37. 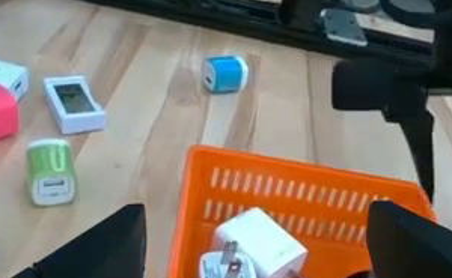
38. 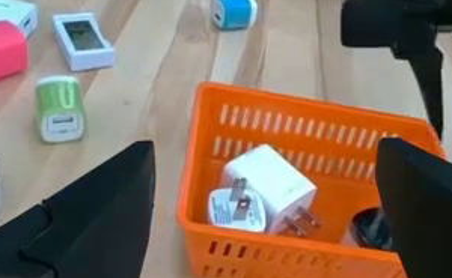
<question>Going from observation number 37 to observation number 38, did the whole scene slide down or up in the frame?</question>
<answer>up</answer>
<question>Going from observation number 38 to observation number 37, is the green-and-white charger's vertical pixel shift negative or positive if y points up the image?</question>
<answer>negative</answer>
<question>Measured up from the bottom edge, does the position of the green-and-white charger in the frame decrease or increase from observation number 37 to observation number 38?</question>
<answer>increase</answer>
